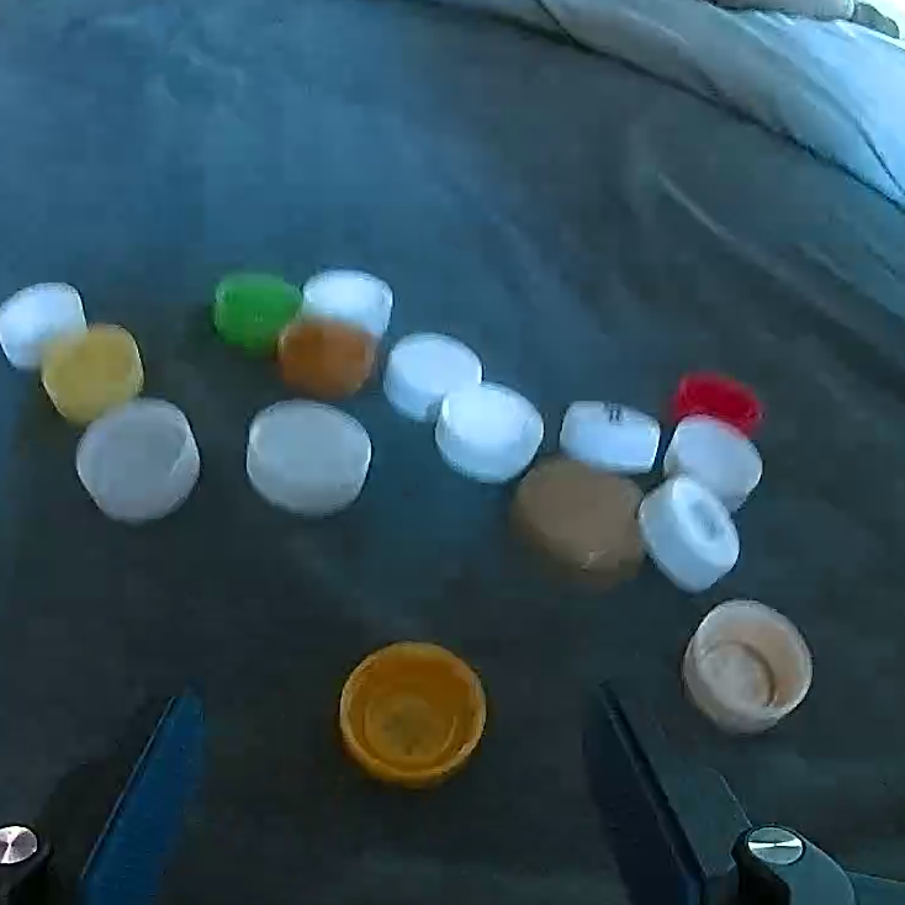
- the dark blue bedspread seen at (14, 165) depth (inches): 12
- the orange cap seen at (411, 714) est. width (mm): 30
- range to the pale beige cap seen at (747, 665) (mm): 165
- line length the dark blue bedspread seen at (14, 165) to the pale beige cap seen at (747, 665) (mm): 355
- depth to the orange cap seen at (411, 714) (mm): 152
